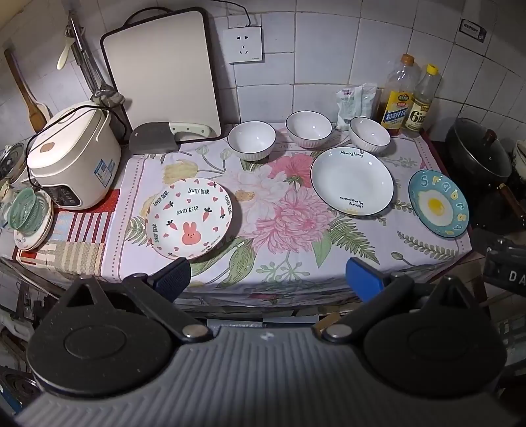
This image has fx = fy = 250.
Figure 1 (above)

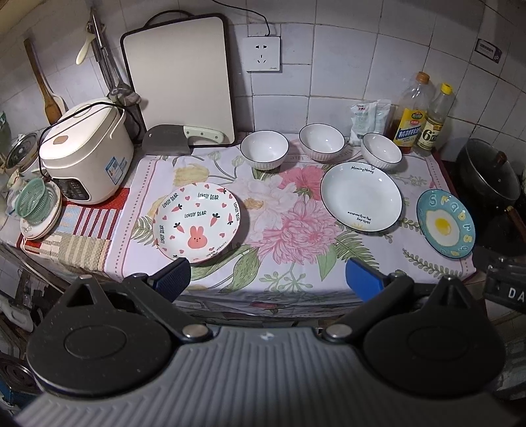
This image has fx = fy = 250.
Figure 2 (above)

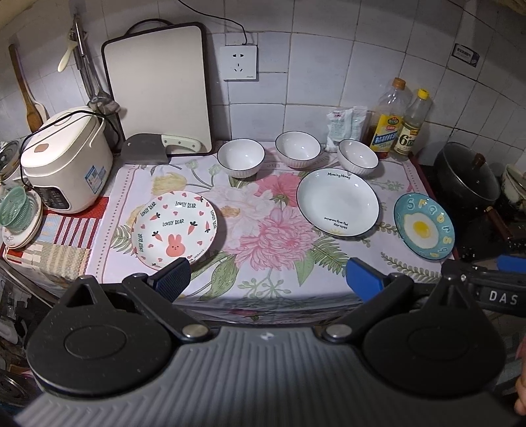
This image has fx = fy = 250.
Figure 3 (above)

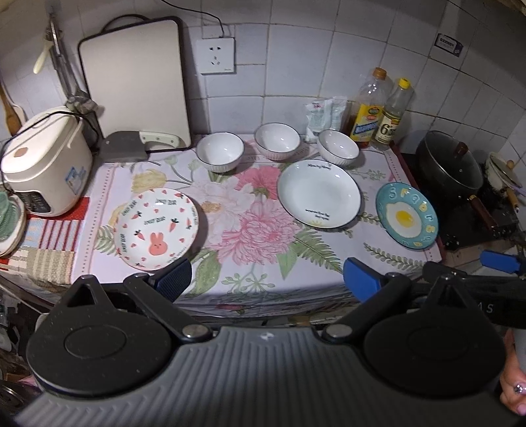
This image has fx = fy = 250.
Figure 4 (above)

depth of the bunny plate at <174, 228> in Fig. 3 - 52.5 cm
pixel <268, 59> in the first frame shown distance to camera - 52.6 cm
